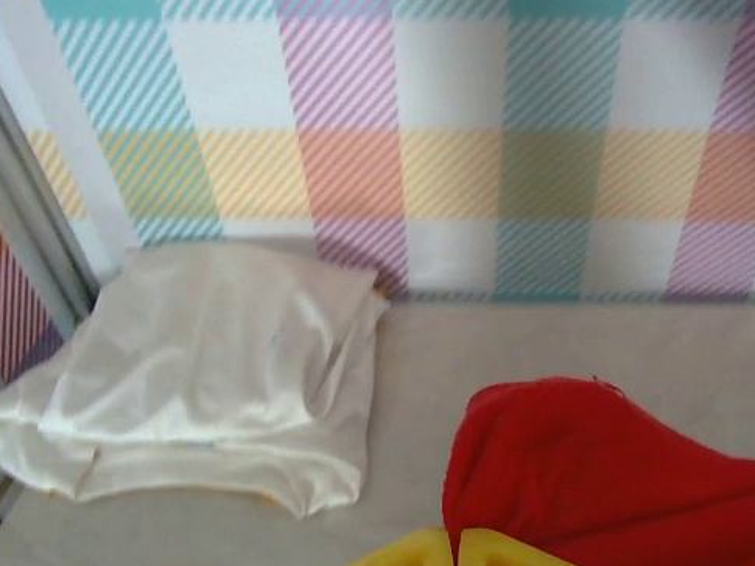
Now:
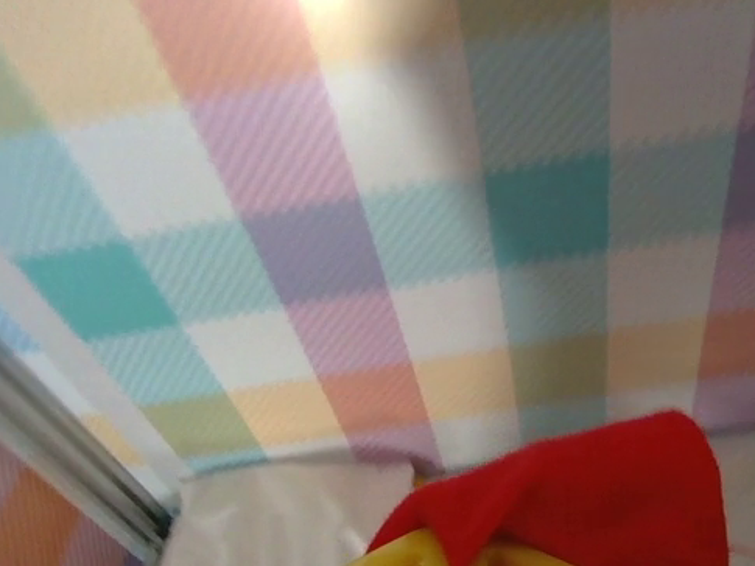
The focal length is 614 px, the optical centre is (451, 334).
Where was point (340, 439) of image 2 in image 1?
[305, 223]
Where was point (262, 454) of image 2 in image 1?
[218, 229]
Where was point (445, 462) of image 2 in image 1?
[412, 280]
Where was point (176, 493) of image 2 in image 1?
[118, 267]
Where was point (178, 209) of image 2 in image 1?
out of view
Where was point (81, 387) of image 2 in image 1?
[37, 90]
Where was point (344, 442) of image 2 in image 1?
[309, 228]
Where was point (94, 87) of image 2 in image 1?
out of view
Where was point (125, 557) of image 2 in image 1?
[48, 326]
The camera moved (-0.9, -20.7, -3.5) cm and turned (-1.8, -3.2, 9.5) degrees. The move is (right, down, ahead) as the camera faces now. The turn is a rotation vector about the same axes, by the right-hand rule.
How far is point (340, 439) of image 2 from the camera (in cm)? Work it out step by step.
Match in image 1: (305, 223)
Lens distortion: small
Without the rotation = (305, 223) rotated by (1.8, 3.2, -9.5) degrees = (322, 227)
Shift in y = 227 − 439 = -212 px
Pixels from centre = 227 − 334 = -107 px
Depth = (focal length × move down − pixels from centre × move ahead) / shift = (614 × (-20.7) − (-107) × (-3.5)) / (-212) = (-12709.8 − 374.5) / (-212) = -13084.3 / (-212) = 61.7 cm
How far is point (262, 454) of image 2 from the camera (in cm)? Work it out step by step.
Match in image 1: (218, 229)
Lens distortion: small
Without the rotation = (218, 229) rotated by (1.8, 3.2, -9.5) degrees = (240, 248)
Shift in y = 248 − 454 = -206 px
Pixels from centre = 248 − 334 = -86 px
Depth = (focal length × move down − pixels from centre × move ahead) / shift = (614 × (-20.7) − (-86) × (-3.5)) / (-206) = (-12709.8 − 301) / (-206) = -13010.8 / (-206) = 63.2 cm
